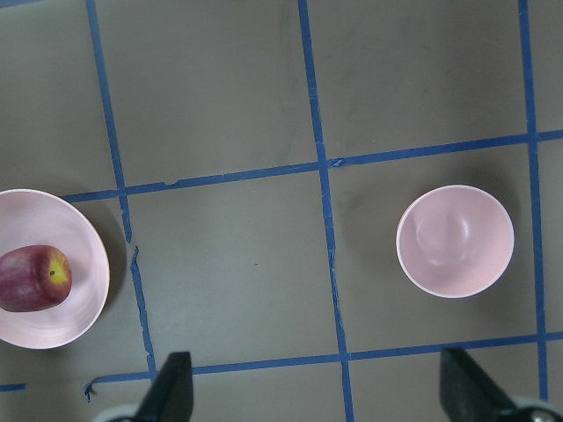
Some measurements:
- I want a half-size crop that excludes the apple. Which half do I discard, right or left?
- left
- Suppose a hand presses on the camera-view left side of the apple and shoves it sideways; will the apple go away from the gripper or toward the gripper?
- toward the gripper
